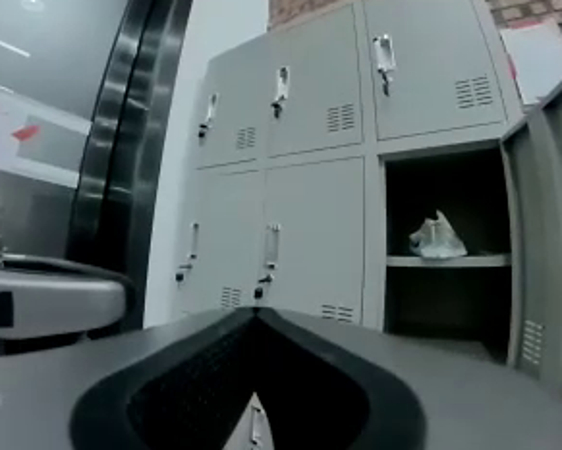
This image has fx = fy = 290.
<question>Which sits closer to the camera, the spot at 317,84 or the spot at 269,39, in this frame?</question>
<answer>The spot at 317,84</answer>
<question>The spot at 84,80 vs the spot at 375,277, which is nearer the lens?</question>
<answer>The spot at 375,277</answer>
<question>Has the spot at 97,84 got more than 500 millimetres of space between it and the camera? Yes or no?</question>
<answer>Yes</answer>
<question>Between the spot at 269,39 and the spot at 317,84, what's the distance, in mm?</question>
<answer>278 millimetres</answer>
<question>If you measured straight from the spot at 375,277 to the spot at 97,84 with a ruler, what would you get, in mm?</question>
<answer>1045 millimetres</answer>
